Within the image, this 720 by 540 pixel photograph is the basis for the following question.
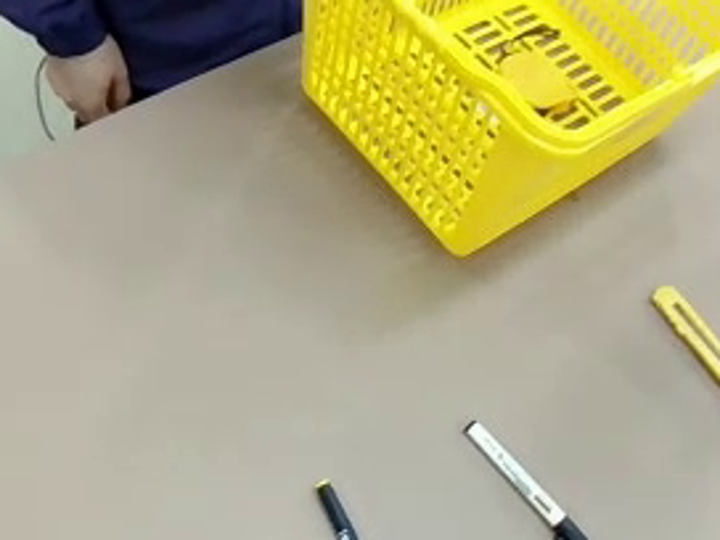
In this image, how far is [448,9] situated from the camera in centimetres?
81.9

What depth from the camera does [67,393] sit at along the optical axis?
22.66 inches

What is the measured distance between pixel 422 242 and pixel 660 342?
0.201 m

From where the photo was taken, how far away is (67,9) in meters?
0.777

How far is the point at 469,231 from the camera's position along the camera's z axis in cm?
65.8

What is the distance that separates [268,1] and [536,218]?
12.95 inches

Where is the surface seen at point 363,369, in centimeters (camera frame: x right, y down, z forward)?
(0.3, 6.6, 63.8)

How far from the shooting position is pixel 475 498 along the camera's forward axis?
0.610m

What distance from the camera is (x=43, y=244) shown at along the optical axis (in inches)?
24.59

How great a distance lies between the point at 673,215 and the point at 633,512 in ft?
0.891

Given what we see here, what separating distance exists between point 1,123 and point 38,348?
1298mm

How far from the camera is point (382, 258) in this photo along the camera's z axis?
27.04 inches

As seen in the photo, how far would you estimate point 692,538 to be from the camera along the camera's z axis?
0.636 metres

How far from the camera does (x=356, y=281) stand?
2.201 feet

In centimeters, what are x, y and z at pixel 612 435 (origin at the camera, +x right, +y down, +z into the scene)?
(18.2, 11.4, 66.2)

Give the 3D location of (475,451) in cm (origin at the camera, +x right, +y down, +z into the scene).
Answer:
(7.8, 11.9, 62.8)
